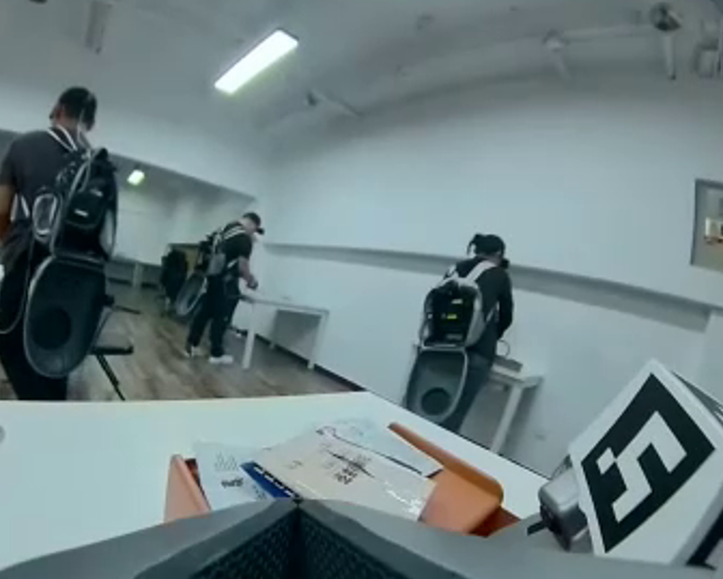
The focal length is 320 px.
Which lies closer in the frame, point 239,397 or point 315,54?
point 239,397

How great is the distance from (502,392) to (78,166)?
2.79 m

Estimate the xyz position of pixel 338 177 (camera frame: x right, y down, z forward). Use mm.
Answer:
(-235, -1301, 3760)

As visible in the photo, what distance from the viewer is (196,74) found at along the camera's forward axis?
11.056 feet

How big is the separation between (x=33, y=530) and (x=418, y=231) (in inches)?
120.68

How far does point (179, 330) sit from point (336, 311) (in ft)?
7.07

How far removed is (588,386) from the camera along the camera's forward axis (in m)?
2.01

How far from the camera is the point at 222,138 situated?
4.08 m

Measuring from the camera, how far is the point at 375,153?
342.9 centimetres

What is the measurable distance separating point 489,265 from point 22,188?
2.22 m

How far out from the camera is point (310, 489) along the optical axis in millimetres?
152

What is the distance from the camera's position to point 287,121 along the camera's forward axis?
415.8cm

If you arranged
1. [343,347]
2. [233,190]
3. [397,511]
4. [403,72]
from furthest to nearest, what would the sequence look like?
[233,190]
[343,347]
[403,72]
[397,511]

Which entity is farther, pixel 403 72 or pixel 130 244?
pixel 130 244

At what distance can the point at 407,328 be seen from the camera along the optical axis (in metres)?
2.99

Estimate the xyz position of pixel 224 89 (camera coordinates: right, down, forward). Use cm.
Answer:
(-125.6, -204.5, 286.2)

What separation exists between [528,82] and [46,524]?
11.073ft

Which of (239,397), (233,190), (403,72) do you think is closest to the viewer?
(239,397)

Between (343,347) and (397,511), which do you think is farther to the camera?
(343,347)

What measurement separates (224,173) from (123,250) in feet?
7.92

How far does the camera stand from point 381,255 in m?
3.29

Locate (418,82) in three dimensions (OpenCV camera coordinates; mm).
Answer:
(592, -1963, 2959)

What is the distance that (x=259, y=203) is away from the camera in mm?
4714
